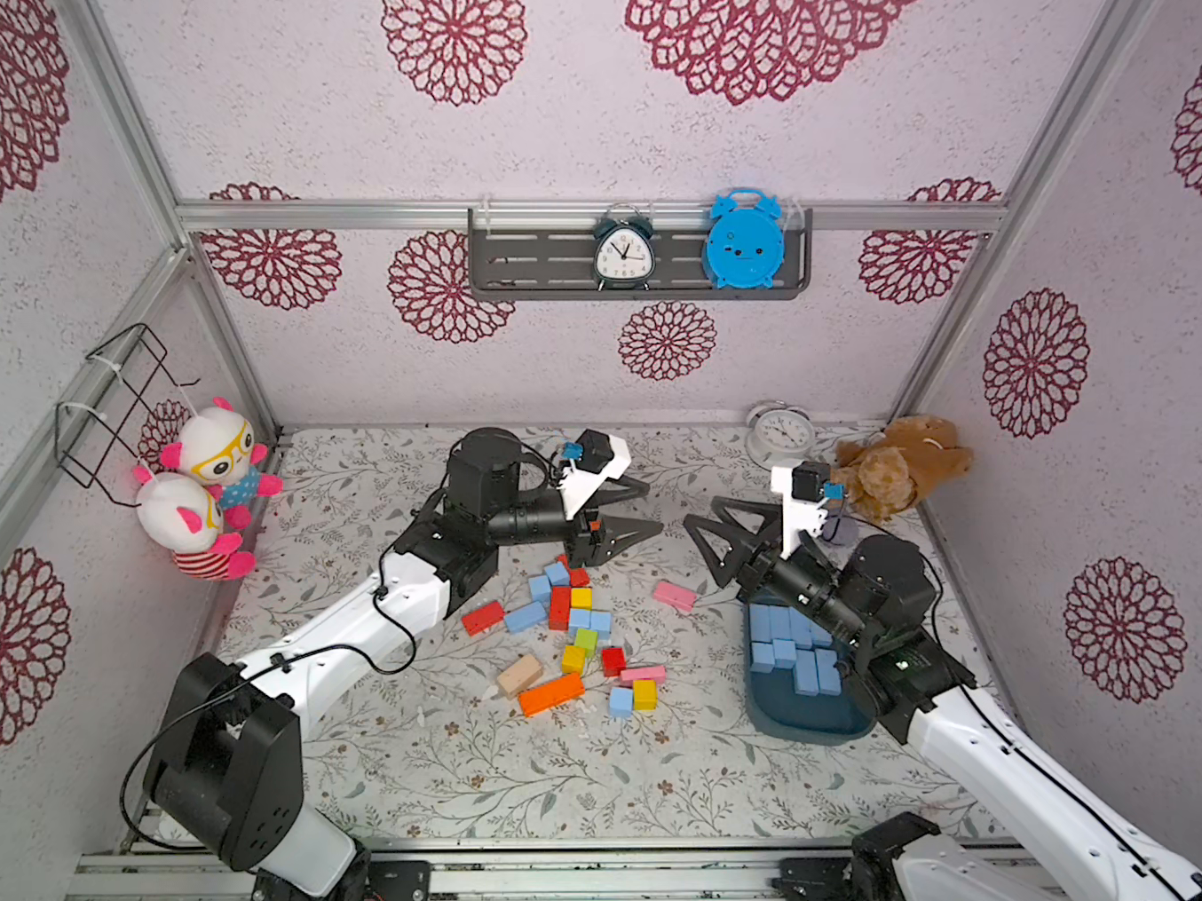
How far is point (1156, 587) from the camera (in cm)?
75.1
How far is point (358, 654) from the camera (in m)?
0.487
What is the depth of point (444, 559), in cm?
59.5
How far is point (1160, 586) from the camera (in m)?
0.748
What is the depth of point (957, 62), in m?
0.815
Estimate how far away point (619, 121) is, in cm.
86.5
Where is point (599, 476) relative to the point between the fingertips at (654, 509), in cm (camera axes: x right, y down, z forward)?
-6.5, -3.5, -8.6
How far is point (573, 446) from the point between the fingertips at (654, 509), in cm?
14.8
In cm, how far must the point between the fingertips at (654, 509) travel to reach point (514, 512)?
15.9
